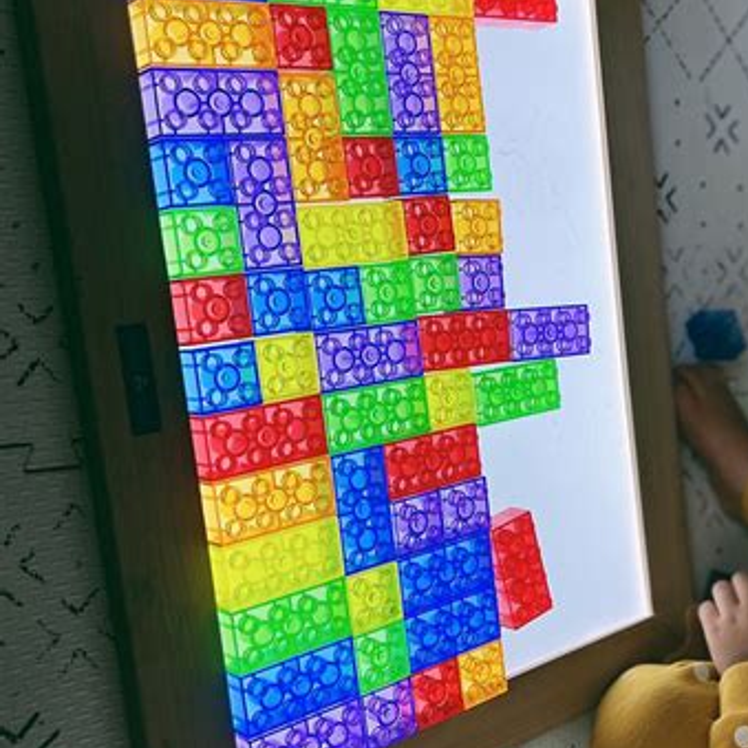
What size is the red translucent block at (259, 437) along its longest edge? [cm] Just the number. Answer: 5.9
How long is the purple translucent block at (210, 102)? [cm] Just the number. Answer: 6.0
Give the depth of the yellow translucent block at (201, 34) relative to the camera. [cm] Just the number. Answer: 70.3
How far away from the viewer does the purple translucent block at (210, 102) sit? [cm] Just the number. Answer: 70.6
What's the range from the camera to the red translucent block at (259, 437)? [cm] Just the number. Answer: 72.4
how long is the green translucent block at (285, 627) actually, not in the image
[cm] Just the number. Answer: 6.1
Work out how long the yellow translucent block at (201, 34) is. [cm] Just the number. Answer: 6.2
